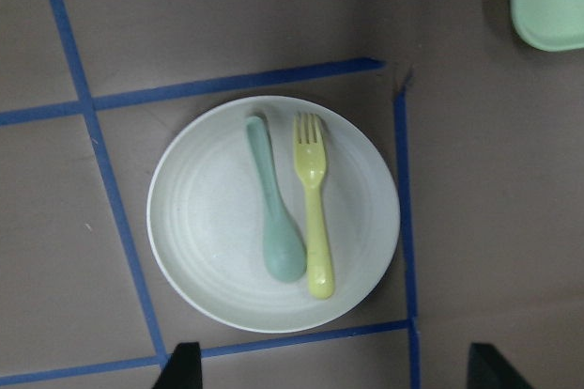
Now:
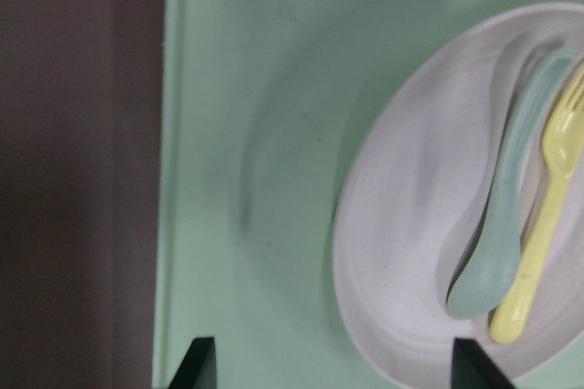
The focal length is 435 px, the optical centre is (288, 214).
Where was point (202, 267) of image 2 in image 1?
out of view
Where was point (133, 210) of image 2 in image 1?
out of view
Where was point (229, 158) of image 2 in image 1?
out of view
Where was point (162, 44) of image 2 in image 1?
out of view
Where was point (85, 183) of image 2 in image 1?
out of view
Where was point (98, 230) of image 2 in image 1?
out of view
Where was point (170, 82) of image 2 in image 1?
out of view
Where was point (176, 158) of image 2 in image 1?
out of view
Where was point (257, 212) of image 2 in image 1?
out of view
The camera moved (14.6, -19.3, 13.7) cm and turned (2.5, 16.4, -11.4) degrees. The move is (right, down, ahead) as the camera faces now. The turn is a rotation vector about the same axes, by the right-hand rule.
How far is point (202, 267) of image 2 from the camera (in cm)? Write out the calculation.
Match in image 1: out of view, so can't triangulate
Depth by eye: about 21.7 cm
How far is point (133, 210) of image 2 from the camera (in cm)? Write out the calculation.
Match in image 1: out of view, so can't triangulate
Depth by eye: about 20.4 cm
